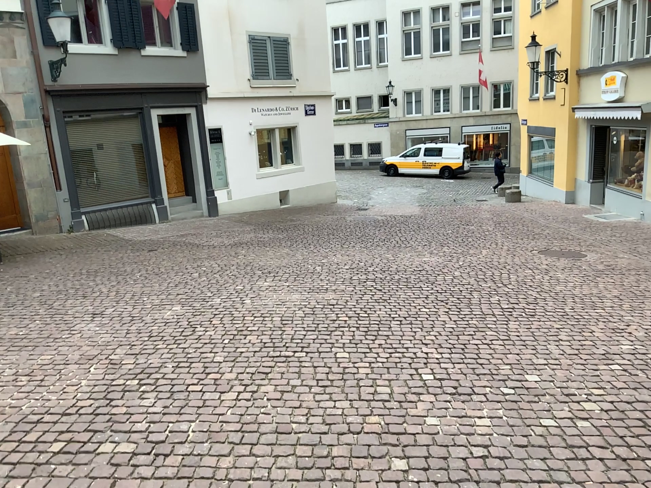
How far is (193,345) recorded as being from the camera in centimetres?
454

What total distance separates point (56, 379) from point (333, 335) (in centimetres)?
224

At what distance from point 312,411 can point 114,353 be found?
192cm

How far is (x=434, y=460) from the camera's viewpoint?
2.76 meters

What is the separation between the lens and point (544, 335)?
4832mm

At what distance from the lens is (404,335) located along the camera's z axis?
4.88 metres

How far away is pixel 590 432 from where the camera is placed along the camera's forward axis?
3.05 m

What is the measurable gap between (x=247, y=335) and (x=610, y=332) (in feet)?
10.7

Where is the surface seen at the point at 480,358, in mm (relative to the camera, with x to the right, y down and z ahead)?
(1260, 896, 4250)

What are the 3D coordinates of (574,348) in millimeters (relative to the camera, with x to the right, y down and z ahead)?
(2103, 859, 4473)

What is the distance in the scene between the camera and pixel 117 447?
2.87 meters

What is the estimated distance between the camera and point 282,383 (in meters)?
3.72

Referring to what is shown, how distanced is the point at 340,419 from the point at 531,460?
1054mm

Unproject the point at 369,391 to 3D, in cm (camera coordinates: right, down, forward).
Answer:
(32, 98, 359)

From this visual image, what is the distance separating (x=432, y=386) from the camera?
3.68m

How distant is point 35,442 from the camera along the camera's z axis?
290cm
